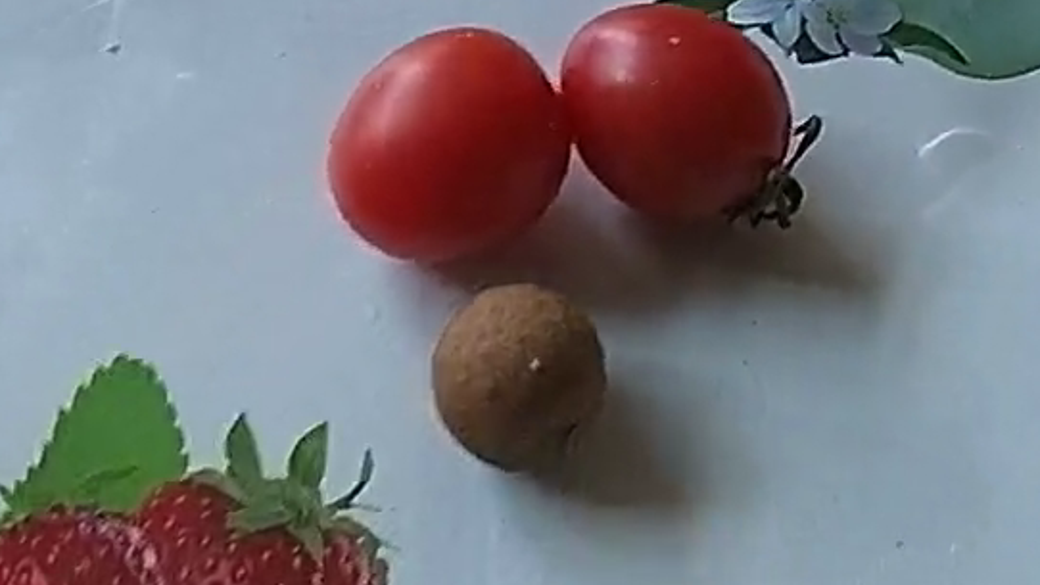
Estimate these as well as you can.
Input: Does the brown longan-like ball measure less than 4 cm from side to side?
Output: Yes.
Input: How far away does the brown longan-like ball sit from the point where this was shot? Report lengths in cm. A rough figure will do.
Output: Roughly 14 cm.
